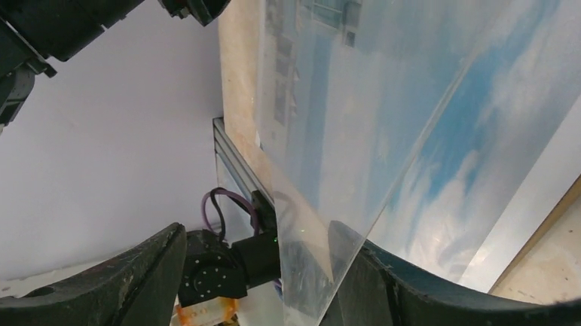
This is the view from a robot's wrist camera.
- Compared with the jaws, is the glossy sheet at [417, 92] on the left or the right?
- I'd say right.
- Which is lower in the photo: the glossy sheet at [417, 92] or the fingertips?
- In the photo, the fingertips appear lower than the glossy sheet at [417, 92].
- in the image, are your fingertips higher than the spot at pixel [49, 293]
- Yes.
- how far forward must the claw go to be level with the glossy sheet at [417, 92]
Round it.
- 0.07 m forward.
